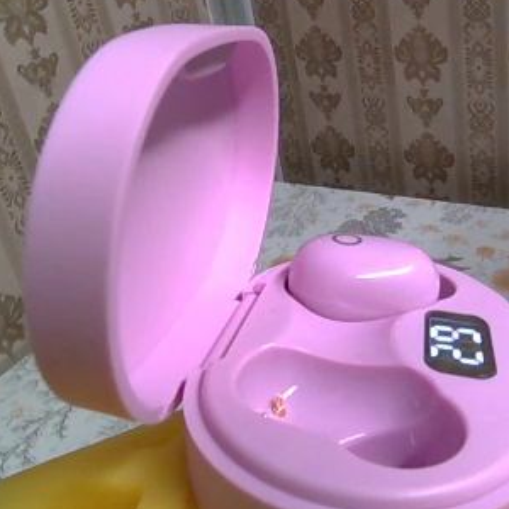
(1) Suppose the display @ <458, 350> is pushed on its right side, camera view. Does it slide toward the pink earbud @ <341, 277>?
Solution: Yes
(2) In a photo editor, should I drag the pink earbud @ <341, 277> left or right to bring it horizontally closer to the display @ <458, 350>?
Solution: Right
